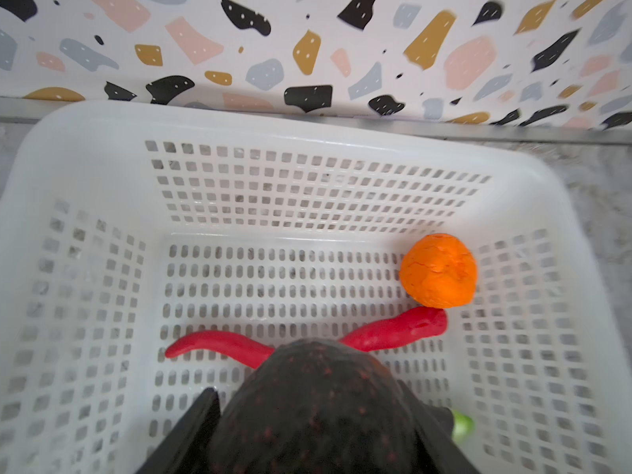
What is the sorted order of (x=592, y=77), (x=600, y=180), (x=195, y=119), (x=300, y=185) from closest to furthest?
(x=195, y=119), (x=300, y=185), (x=592, y=77), (x=600, y=180)

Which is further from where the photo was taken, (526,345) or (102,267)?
(526,345)

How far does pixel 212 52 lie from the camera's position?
24.7cm

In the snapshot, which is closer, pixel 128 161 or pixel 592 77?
pixel 128 161

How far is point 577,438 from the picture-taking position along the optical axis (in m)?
0.18

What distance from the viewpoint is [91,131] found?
0.469 feet

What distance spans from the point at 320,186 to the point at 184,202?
0.345 feet

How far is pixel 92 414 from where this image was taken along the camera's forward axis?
14.9 cm

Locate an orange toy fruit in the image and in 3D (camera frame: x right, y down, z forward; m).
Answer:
[438,271], at (0.099, 0.027, 0.222)

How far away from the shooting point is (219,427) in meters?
0.06

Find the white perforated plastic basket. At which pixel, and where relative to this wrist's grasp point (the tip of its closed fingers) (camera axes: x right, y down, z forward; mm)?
(213, 123), offset (-55, -118, 65)

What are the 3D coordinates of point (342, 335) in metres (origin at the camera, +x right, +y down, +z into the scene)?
(0.023, 0.083, 0.238)

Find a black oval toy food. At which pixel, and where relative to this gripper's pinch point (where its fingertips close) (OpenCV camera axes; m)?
[315, 410], offset (0.006, -0.018, -0.032)

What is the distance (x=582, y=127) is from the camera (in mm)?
448

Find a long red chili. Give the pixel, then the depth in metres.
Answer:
(388, 332), 0.230 metres

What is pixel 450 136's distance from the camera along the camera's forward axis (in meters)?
0.36

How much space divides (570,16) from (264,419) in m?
0.41

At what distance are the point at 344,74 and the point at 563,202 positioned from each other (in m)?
0.22

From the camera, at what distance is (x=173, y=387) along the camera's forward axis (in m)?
0.20

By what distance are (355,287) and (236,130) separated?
16.5 cm

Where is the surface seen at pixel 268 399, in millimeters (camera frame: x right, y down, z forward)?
(-12, 37, 62)
